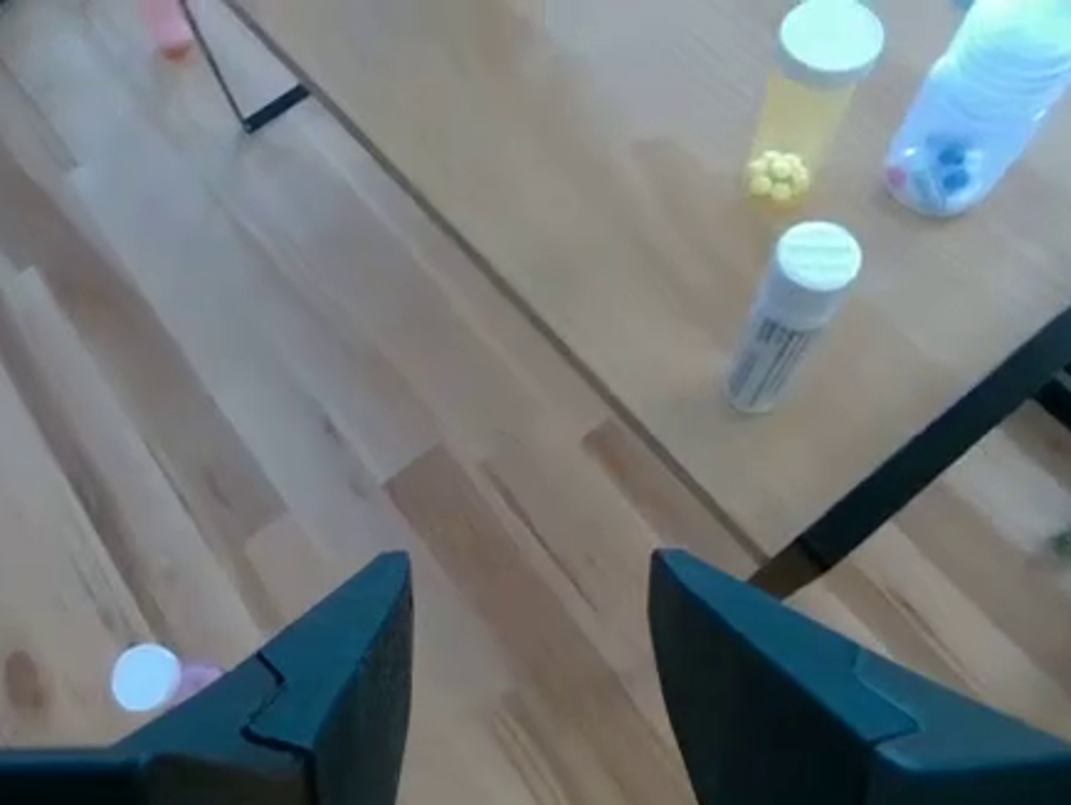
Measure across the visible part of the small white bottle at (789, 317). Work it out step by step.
Actual span: about 1.7 cm
Edges: (755, 297), (817, 334)
Span in the image = sqrt((817 - 755)^2 + (334 - 297)^2) = 72 px
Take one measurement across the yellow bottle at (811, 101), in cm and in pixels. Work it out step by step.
Actual span: about 2.3 cm
Edges: (771, 81), (841, 117)
Span in the image = sqrt((841 - 771)^2 + (117 - 81)^2) = 79 px
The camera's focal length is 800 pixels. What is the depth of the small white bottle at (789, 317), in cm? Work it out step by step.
Distance from the camera = focal length * actual span / span in the image = 800 * 1.7 / 72 = 18.9 cm
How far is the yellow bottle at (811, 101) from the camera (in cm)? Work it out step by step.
Distance from the camera = focal length * actual span / span in the image = 800 * 2.3 / 79 = 23.3 cm
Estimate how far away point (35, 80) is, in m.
0.533
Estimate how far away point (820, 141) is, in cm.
24.6
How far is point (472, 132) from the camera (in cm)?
29.0
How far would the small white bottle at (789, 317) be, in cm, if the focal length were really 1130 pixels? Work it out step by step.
Distance from the camera = focal length * actual span / span in the image = 1130 * 1.7 / 72 = 26.7 cm
